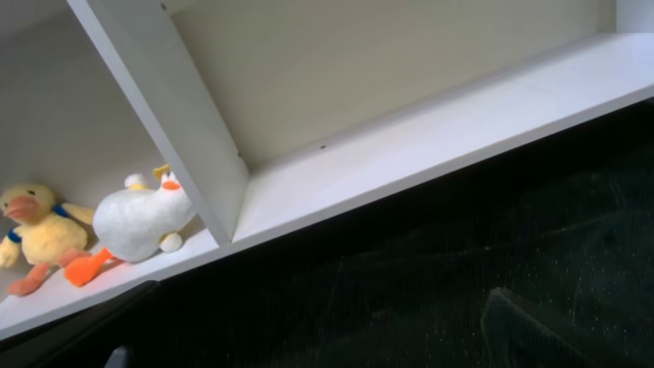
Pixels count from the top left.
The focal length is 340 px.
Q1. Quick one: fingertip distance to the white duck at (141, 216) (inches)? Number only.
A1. 12.0

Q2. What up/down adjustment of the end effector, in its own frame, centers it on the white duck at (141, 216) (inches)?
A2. down by 4.4

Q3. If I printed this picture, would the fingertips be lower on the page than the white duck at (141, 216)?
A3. yes

